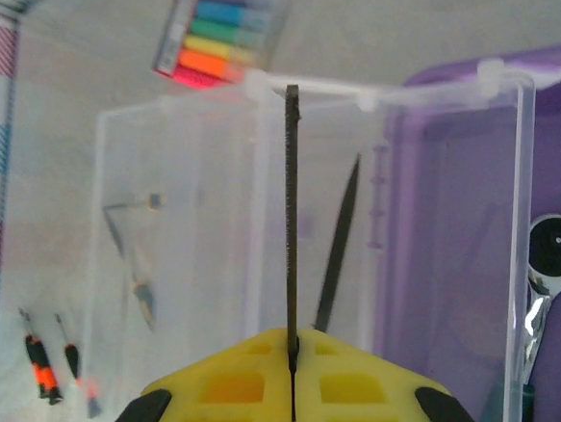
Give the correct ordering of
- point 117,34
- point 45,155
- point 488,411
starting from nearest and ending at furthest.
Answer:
point 488,411 < point 117,34 < point 45,155

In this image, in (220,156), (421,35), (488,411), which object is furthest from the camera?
(220,156)

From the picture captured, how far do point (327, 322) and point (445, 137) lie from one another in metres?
0.132

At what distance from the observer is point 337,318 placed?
263 mm

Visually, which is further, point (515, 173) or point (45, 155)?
point (45, 155)

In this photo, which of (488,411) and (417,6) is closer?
(488,411)

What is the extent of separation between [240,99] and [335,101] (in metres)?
0.183

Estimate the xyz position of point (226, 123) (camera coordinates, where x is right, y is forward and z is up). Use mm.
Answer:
(-48, 336, 78)

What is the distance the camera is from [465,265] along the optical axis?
217 mm

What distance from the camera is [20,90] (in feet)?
2.042

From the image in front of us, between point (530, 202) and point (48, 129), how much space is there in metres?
0.599

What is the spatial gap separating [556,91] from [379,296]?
5.85 inches

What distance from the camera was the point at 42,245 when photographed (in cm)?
54.2

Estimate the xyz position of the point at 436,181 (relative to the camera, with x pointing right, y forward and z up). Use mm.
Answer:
(95, 229, 18)

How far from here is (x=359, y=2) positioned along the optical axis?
0.265m

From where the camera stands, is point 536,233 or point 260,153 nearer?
point 260,153

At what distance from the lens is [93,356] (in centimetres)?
44.7

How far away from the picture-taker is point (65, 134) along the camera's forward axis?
51.8 cm

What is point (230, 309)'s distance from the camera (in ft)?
1.058

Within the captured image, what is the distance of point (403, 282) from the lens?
0.779 feet

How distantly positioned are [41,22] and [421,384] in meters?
0.733

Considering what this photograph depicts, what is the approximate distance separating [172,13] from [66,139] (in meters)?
0.257

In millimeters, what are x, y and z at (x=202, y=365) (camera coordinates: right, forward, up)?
(-15, 71, -29)
